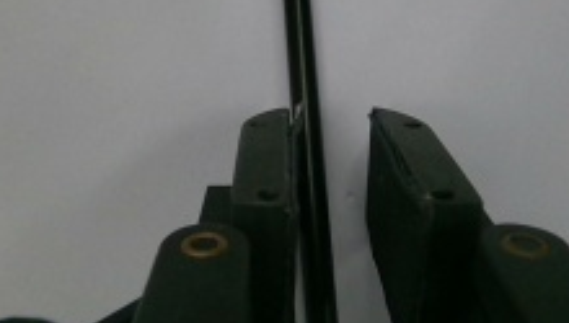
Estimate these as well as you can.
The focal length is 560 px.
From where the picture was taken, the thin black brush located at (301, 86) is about 0.115 meters away.
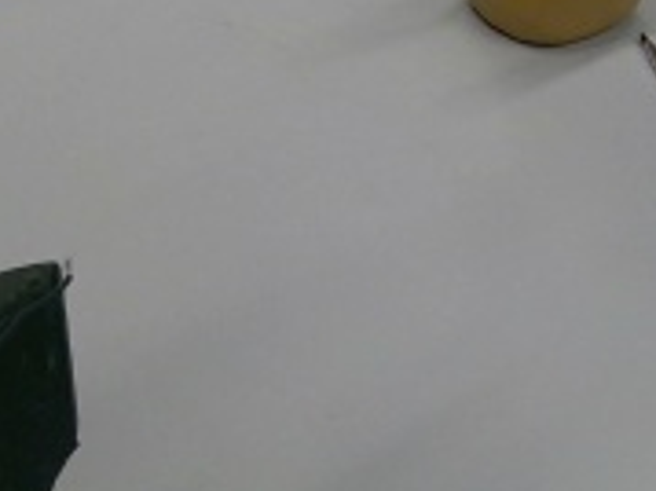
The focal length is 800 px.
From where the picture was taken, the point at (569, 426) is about 0.219 meters away.
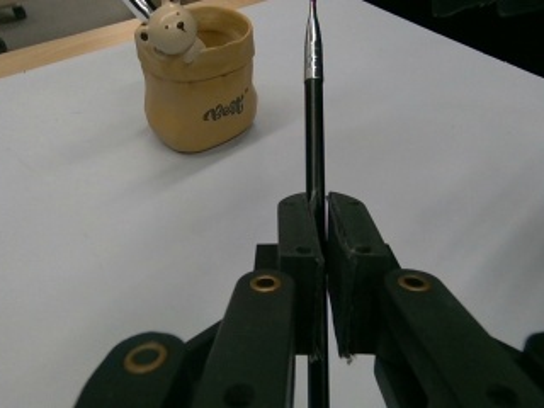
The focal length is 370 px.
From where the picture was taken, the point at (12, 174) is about 0.262 meters away.
